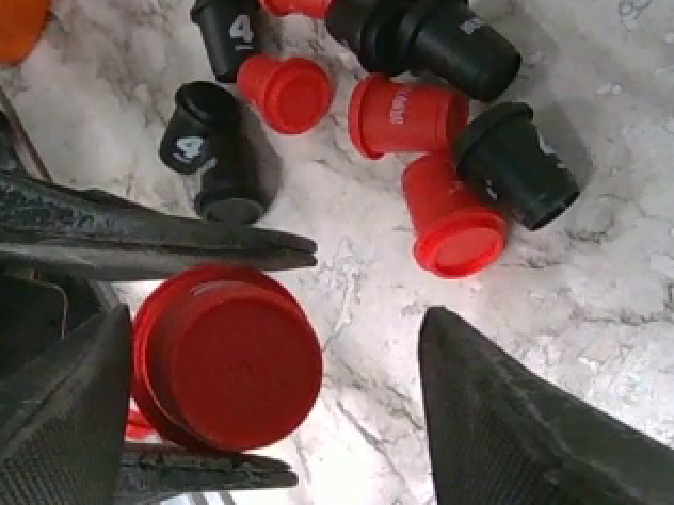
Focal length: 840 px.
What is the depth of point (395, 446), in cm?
34.9
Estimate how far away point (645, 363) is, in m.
0.288
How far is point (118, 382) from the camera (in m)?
0.134
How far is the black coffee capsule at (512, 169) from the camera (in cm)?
31.1
